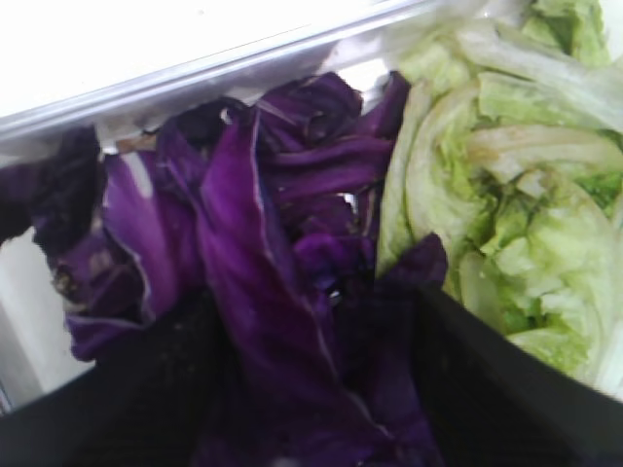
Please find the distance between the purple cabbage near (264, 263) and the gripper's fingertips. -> Something like 22 millimetres.
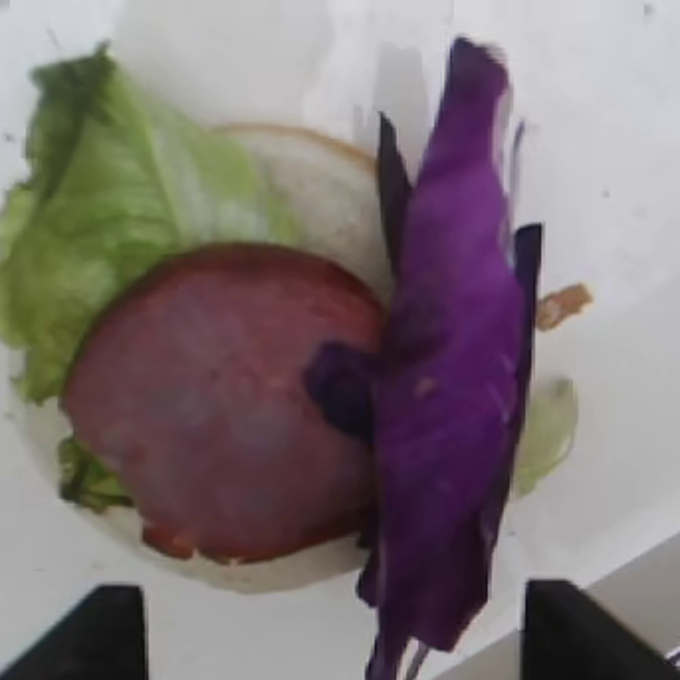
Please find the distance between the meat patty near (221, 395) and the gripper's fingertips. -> Something like 59 millimetres.
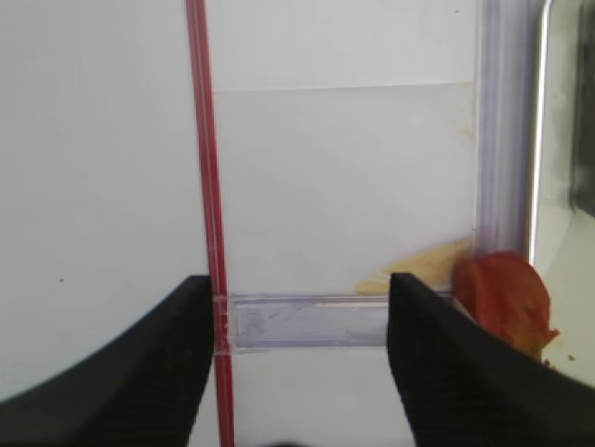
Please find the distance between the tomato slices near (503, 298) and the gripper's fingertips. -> Something like 167 millimetres.
